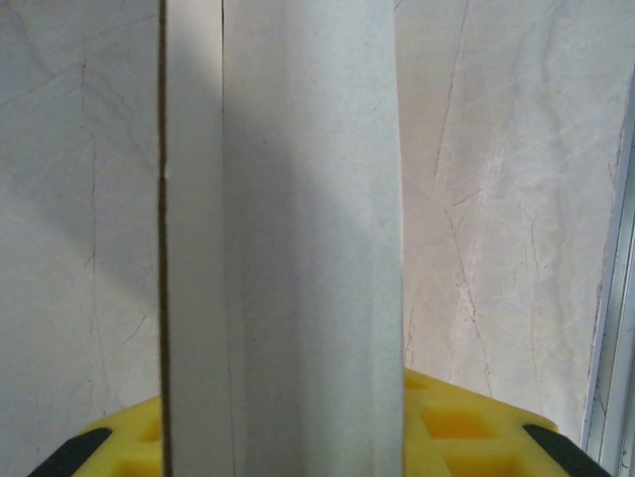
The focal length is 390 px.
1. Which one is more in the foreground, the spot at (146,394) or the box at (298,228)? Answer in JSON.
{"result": "box at (298,228)"}
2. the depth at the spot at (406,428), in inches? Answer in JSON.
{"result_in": 2.5}
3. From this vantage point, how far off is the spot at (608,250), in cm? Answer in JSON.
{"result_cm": 19.6}
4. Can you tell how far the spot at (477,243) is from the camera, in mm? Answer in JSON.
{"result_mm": 195}
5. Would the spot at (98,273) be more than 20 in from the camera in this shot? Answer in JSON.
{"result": false}
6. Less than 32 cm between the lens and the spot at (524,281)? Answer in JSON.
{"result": true}
